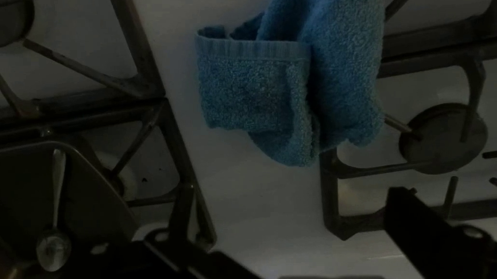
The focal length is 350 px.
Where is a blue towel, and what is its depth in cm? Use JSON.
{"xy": [287, 75], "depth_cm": 27.7}
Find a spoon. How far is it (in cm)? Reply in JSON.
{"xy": [53, 249], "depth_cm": 43.9}
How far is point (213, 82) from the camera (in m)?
0.297
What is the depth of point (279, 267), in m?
0.518
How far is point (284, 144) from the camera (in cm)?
31.8
